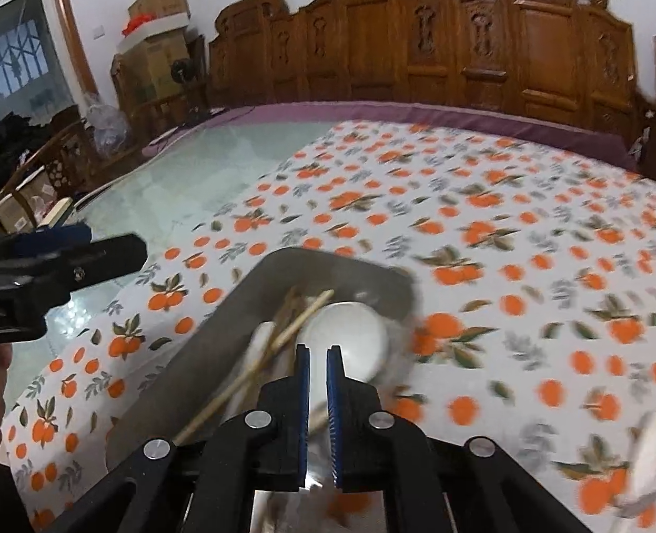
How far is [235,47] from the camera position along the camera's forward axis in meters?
1.448

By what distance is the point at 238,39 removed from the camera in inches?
55.75

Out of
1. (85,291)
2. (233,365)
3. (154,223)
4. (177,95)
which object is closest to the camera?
(233,365)

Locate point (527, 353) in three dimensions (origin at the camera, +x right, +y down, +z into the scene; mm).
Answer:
(147, 62, 199)

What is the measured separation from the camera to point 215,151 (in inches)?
26.75

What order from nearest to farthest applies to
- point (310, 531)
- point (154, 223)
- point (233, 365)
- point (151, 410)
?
point (310, 531), point (151, 410), point (233, 365), point (154, 223)

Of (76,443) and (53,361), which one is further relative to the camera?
(53,361)

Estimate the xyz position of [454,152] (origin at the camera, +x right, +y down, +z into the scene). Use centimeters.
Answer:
(20.0, -18.0, 46.2)

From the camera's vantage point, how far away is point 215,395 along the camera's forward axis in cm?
21.7

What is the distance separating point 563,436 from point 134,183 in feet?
2.833

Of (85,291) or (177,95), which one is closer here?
(85,291)

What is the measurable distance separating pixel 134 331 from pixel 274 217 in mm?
212

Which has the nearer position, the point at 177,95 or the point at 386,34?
the point at 386,34

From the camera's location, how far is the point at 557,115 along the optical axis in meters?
0.813

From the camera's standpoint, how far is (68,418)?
208mm

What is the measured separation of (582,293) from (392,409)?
201 millimetres

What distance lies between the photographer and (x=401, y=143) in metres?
0.513

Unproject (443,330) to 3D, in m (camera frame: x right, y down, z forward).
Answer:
(0.088, 0.047, 0.231)

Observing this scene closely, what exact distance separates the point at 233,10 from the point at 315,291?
185.4cm

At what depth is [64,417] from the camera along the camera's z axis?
8.20 inches

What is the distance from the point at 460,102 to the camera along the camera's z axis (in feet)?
3.318

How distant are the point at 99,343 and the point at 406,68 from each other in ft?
4.207

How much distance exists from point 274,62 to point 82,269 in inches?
64.45
